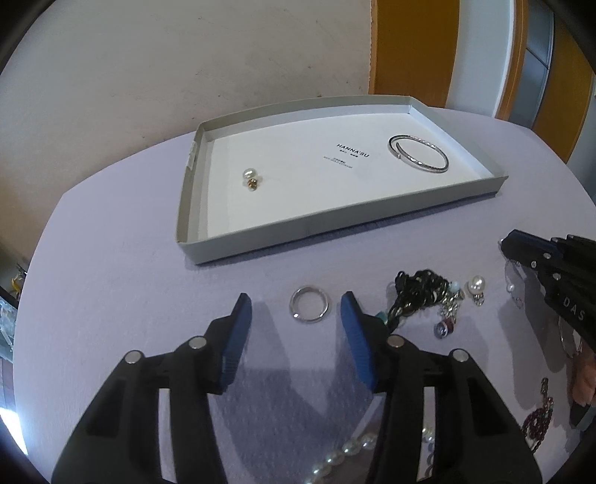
What is the depth value of point (x=155, y=150) in cm?
=> Roughly 26.9 centimetres
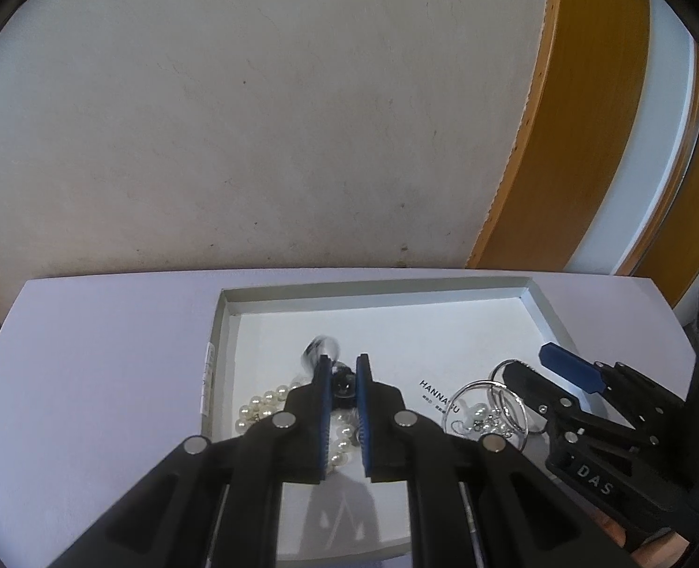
What is the depth value of point (x=320, y=374) in cm?
=> Roughly 10.9 centimetres
